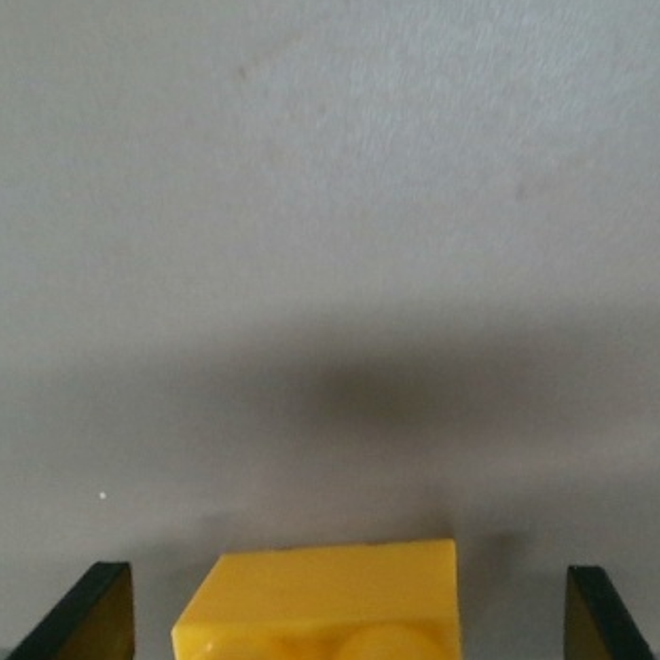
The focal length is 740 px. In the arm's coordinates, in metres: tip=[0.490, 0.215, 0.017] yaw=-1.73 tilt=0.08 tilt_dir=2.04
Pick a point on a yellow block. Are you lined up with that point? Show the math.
Yellow block: at (306, 647)
Going straight down, the gripper lands at: (356, 564)
Offset right in the picture ≈ -0.009 m
Offset up in the picture ≈ -0.011 m
Picture right, in the arm's axes = (cos(yaw), sin(yaw)) = (cos(-1.73), sin(-1.73)) = (-0.159, -0.987)
Picture up, in the arm's axes = (-sin(yaw), cos(yaw)) = (0.987, -0.159)
Move = offset right * picture right + offset up * picture up = -0.009 * (-0.159, -0.987) + (-0.011) * (0.987, -0.159) = (-0.009, 0.011) m
New position = tip + move = (0.490, 0.215) + (-0.009, 0.011) = (0.481, 0.226) m
Length of the move = sqrt((-0.009)^2 + 0.011^2) = 0.014 m
Lined up (within 0.02 m)? 0.014 < 0.02, so yes
